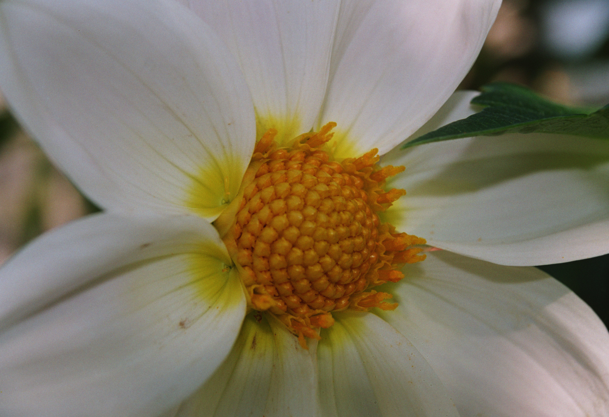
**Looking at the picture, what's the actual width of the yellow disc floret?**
About 21 millimeters

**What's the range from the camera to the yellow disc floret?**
About 88 millimeters

